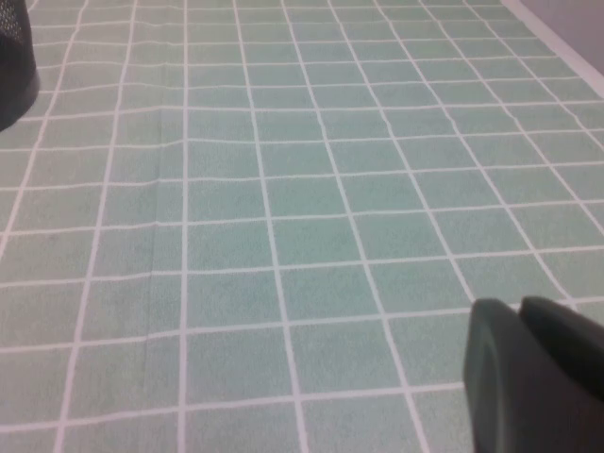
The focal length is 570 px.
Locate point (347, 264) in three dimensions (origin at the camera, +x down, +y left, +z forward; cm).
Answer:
(1.5, -2.8, 33.7)

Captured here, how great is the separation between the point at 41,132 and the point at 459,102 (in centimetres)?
33.4

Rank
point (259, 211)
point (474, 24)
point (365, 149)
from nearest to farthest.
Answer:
point (259, 211) < point (365, 149) < point (474, 24)

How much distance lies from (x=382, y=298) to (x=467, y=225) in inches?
3.59

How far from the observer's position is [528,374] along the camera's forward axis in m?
0.085

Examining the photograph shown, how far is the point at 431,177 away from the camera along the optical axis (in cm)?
40.7

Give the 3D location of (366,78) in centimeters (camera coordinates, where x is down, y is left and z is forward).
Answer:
(-14.3, -5.9, 51.3)

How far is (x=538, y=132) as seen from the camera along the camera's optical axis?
461 millimetres

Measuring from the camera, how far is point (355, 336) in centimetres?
29.7

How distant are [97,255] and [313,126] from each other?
20.0 cm

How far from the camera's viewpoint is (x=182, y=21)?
0.584 meters

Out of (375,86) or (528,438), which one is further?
(375,86)

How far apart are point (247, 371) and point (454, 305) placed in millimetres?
121

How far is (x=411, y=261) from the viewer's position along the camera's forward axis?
1.121ft

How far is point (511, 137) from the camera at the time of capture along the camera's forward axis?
1.485 ft

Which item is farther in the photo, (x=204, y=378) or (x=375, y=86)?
(x=375, y=86)

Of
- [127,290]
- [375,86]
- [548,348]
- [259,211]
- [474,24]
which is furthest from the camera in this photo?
[474,24]

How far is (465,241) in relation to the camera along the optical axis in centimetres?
35.8

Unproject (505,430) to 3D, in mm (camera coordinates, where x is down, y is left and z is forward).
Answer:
(23, -25, 71)

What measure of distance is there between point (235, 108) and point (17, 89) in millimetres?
166

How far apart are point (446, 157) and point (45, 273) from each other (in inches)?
11.18

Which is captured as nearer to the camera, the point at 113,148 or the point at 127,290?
the point at 127,290

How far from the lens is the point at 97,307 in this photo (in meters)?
0.303
